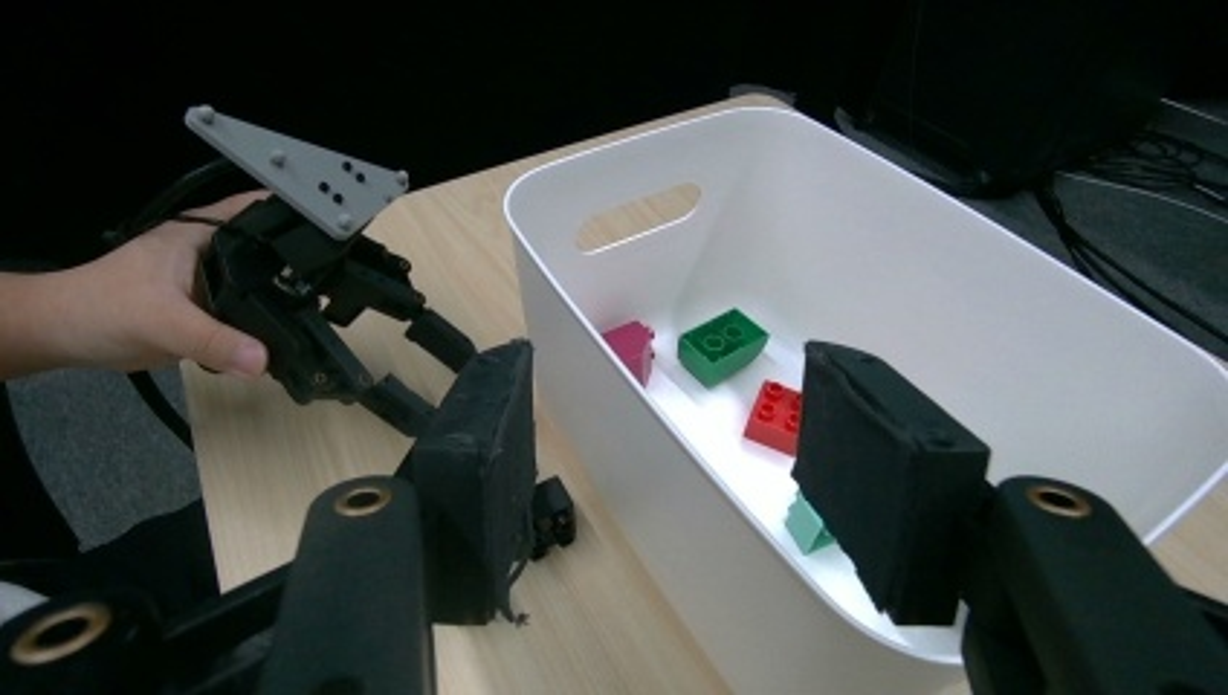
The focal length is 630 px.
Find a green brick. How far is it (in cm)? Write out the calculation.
Pixel: (725, 346)
Edge pixels: (684, 369), (756, 326)
Apparent size = √((756 - 684)² + (369 - 326)²) = 84 px
Actual size ≈ 5.4 cm
Depth = focal length · actual size / apparent size = 630 · 5.4 / 84 = 40.5 cm
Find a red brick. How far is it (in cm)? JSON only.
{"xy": [777, 418], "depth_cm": 35.5}
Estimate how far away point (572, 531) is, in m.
0.315
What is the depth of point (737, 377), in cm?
39.6
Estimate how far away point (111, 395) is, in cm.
117.1
